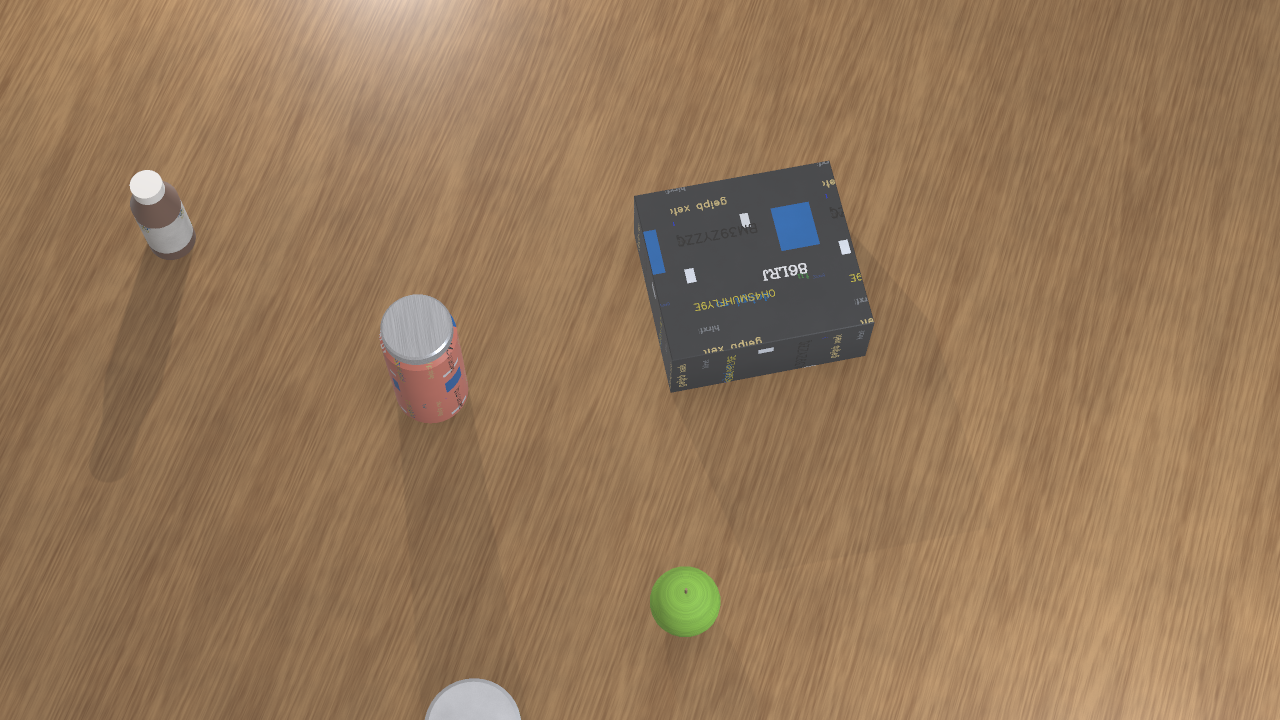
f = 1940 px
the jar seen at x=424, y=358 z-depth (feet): 5.6
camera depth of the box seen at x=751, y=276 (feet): 6.0
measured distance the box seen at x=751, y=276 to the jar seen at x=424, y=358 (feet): 1.1
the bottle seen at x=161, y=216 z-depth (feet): 6.0
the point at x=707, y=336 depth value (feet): 5.9
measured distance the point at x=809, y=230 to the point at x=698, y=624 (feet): 1.3
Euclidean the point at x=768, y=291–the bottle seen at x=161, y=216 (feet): 1.9
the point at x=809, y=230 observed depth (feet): 6.0
